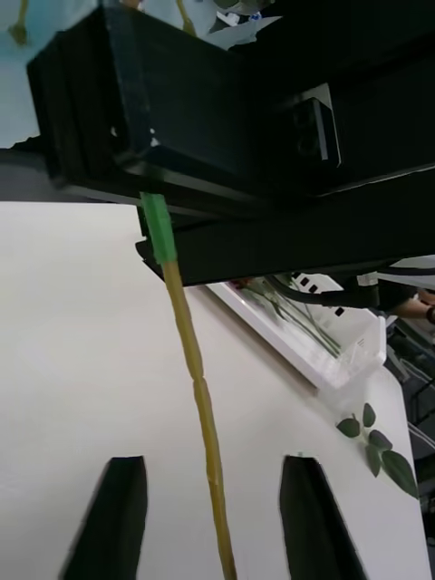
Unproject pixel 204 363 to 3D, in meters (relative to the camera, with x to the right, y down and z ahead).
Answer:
(-0.015, 0.099, 0.479)

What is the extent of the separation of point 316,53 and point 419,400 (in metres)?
3.760

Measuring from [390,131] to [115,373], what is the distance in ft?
1.150

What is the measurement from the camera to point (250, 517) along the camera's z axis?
335mm

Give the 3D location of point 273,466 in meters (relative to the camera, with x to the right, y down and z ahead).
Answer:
(0.066, 0.202, 0.405)

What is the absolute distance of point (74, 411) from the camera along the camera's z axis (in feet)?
1.033

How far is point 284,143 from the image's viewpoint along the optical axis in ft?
0.294

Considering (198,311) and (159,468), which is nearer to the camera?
(159,468)

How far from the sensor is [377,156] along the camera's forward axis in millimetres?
88

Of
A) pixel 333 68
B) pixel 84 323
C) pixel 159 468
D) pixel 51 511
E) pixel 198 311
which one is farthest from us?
pixel 198 311

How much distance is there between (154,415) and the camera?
36.3 cm

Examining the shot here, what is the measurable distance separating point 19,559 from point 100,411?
125mm

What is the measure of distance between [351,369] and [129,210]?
522 mm

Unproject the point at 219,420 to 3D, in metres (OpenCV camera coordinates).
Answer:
(0.005, 0.151, 0.412)

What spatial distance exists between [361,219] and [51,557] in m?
0.273

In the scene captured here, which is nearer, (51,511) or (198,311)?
(51,511)

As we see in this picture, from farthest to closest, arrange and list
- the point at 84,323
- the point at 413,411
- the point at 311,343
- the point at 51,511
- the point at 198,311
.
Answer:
the point at 413,411 > the point at 311,343 > the point at 198,311 > the point at 84,323 > the point at 51,511

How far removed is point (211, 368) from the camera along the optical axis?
0.481 metres

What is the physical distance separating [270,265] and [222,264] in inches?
0.70

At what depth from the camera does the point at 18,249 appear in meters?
0.438

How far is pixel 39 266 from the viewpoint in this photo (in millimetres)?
436

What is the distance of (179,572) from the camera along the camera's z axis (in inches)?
10.34

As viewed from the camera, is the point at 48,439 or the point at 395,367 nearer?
the point at 48,439
